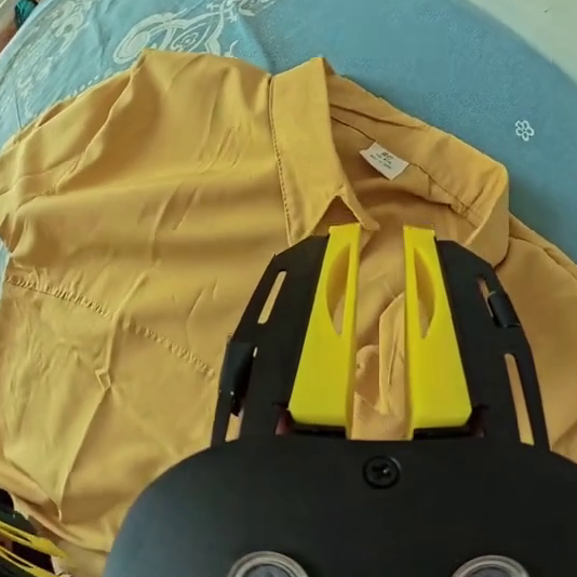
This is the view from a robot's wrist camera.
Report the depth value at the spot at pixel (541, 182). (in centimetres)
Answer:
18.7 centimetres
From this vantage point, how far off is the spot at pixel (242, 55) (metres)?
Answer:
0.253 metres
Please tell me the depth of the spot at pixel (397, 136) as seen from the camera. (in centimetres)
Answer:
21.2 centimetres
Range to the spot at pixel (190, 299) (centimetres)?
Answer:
24.8 centimetres
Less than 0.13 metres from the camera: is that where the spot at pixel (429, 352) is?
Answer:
yep
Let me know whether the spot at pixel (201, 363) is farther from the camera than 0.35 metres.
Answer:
nope
